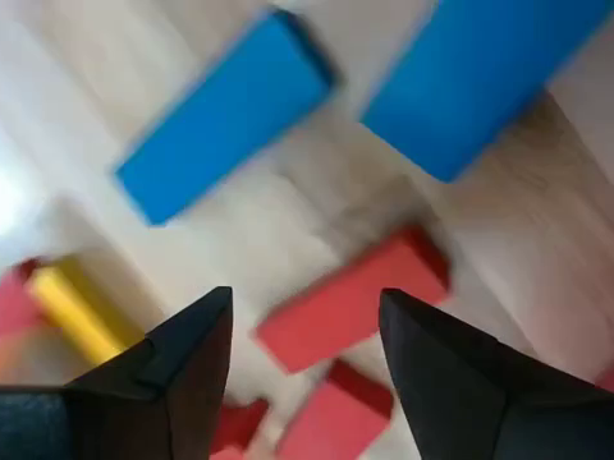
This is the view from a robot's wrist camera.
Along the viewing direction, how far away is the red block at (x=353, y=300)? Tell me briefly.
Its depth is about 145 millimetres.
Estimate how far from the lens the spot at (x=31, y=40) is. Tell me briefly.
Somewhere near 165 millimetres.
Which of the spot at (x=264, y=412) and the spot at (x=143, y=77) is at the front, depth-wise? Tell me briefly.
Pretty sure it's the spot at (x=143, y=77).
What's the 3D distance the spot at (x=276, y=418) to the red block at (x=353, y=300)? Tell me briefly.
Looks like 94 millimetres.
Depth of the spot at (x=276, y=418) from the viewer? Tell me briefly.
It's 202 millimetres away.
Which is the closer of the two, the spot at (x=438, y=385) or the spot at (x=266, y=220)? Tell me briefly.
the spot at (x=438, y=385)
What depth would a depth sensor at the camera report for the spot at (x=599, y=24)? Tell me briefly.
The spot at (x=599, y=24) sits about 86 millimetres away.
